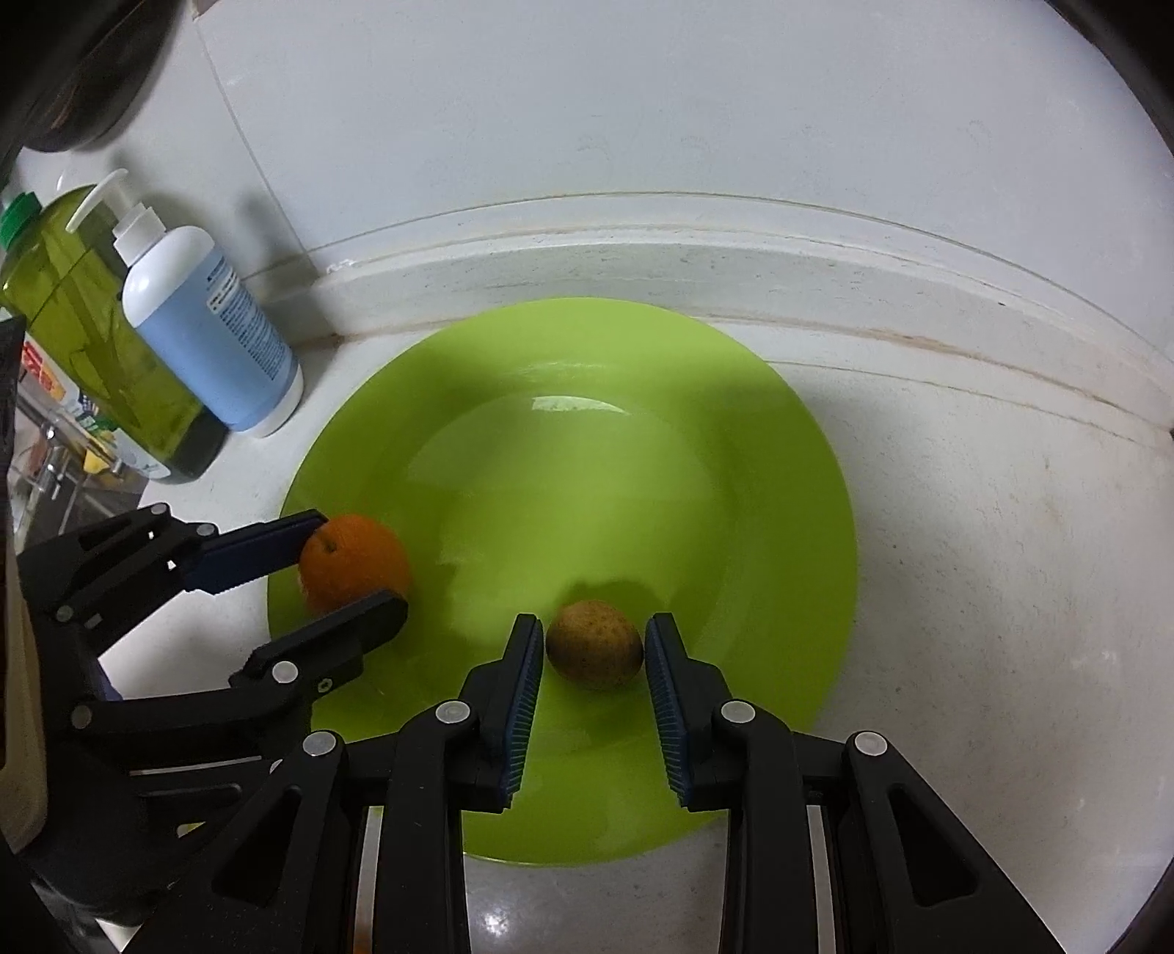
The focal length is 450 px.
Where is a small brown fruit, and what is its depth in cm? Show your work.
Location: (593, 643)
Endpoints: (581, 684), (609, 604)
Size in pixels = sqrt((609 - 581)^2 + (684 - 604)^2) = 85 px
Physical size ≈ 2.4 cm
Depth = focal length * physical size / size in pixels = 450 * 2.4 / 85 = 12.7 cm
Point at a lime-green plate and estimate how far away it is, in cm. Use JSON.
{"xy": [548, 455], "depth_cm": 17.4}
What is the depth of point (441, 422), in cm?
18.8
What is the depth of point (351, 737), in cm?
12.2
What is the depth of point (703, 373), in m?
0.17
